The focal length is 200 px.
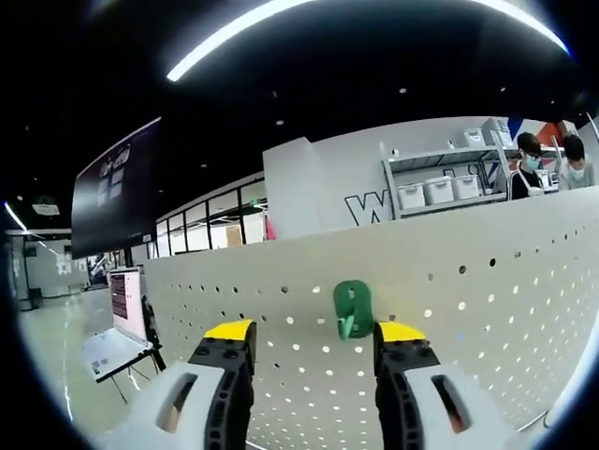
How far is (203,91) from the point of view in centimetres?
163.6

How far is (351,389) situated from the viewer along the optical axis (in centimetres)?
12.6

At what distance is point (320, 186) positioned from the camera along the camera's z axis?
2.737 metres

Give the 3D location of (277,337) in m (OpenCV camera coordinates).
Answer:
(-0.028, 0.090, 0.149)

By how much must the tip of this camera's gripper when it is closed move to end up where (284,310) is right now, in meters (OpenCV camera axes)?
(-0.032, 0.008, 0.018)

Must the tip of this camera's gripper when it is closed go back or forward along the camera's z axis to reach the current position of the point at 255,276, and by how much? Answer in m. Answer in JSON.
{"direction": "forward", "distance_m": 0.027}

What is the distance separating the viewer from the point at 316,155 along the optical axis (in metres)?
2.801

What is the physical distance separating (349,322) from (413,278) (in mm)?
52

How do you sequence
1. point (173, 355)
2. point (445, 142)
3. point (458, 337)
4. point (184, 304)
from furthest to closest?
1. point (445, 142)
2. point (173, 355)
3. point (184, 304)
4. point (458, 337)

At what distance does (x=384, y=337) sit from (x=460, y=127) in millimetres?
3236

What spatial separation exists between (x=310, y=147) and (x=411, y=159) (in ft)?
5.025

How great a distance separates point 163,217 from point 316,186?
4.916m

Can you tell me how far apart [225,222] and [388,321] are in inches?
166.21

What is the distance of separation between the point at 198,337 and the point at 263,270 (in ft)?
0.495

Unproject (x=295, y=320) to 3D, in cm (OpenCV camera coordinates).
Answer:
(-1.2, 7.0, 14.3)

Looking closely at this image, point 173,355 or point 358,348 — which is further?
point 173,355

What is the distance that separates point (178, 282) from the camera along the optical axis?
7.95 inches

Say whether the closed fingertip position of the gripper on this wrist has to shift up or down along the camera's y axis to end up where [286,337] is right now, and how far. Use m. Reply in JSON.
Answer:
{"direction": "down", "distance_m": 0.033}

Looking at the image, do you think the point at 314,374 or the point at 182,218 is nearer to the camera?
the point at 314,374

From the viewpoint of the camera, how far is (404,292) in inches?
4.50

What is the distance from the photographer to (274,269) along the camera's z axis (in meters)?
0.148

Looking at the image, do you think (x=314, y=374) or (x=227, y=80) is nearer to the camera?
(x=314, y=374)

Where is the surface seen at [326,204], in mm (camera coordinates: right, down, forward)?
(213, -352, 2720)

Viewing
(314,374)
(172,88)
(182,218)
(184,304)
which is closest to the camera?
(314,374)

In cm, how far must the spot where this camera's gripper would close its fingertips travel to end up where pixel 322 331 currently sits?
2.2

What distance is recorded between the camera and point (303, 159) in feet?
8.841

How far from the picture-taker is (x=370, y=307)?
0.400 ft
